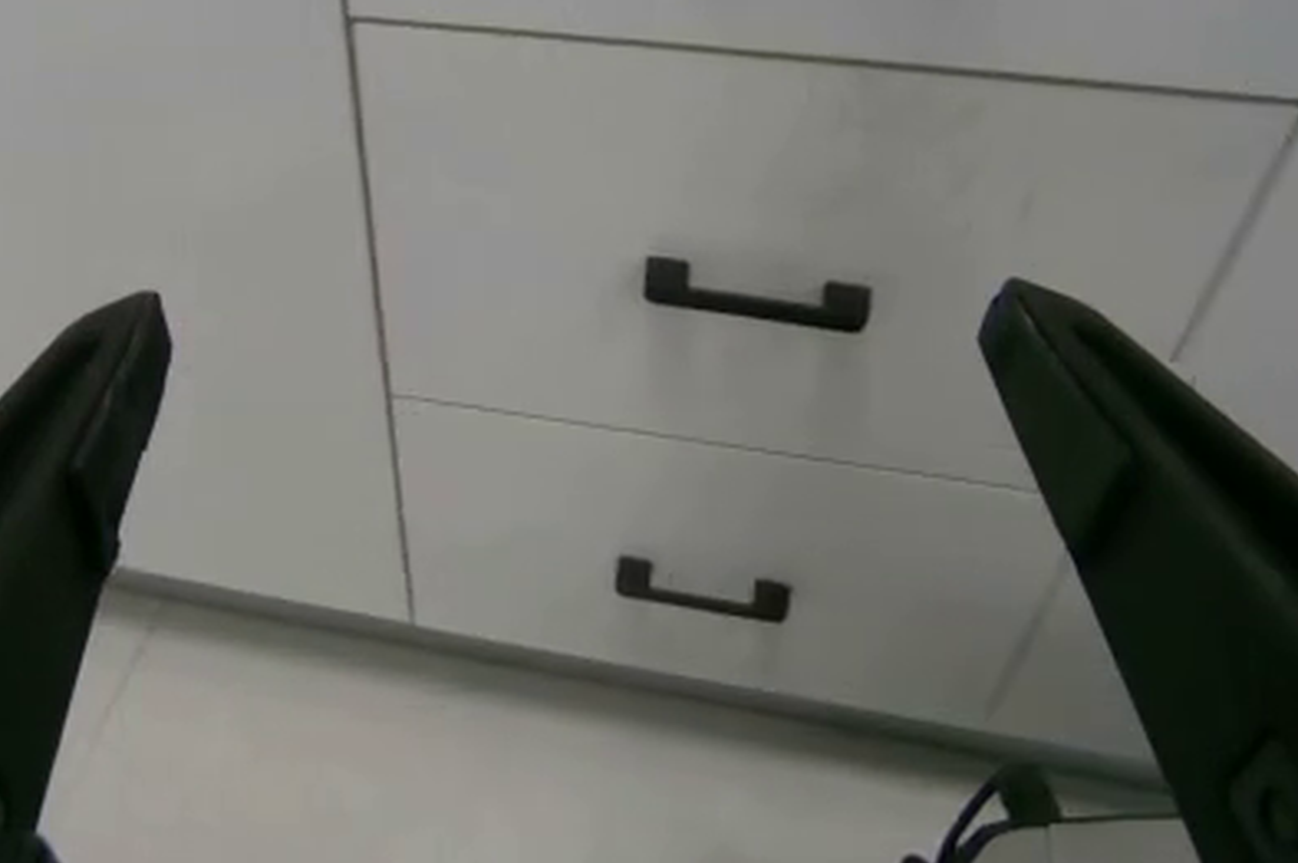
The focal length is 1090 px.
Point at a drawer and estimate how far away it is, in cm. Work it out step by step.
Position in the image: (581, 159)
Opposite edges: (376, 225), (1193, 298)
Size in the image = √((1193 - 376)² + (298 - 225)²) = 820 px
Physical size ≈ 35.0 cm
Depth = focal length × physical size / size in the image = 1090 × 35.0 / 820 = 46.5 cm
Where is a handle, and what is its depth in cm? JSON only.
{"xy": [630, 574], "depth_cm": 62.1}
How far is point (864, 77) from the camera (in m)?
0.411
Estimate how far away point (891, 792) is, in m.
0.738
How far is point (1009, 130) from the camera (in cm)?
41.0
